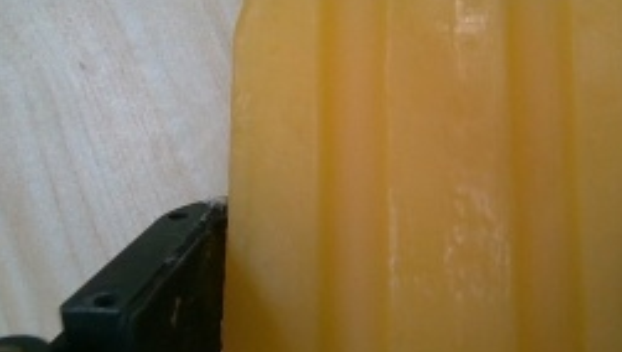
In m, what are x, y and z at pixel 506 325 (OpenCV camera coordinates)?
(0.026, 0.020, 0.069)

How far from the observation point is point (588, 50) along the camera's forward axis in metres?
0.08

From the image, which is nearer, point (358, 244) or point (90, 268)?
point (358, 244)

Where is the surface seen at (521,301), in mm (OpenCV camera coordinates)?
(29, 17, 70)

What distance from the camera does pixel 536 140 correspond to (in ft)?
0.24

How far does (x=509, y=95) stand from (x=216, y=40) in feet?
0.24

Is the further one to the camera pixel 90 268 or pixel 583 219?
pixel 90 268

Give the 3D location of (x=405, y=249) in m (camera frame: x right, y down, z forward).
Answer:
(0.013, 0.010, 0.072)

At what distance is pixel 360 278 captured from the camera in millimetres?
73

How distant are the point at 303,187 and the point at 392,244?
0.050ft

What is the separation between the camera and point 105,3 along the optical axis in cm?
13.1

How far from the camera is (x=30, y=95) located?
0.13m

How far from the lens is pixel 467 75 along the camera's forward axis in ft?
0.24

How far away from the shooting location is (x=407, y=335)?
0.07 meters

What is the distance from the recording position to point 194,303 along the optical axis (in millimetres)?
78

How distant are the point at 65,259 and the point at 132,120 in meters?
0.03

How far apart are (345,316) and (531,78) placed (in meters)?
0.04

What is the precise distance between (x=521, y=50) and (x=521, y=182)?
29mm

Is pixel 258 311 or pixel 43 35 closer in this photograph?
pixel 258 311

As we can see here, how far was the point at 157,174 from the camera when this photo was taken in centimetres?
12.3
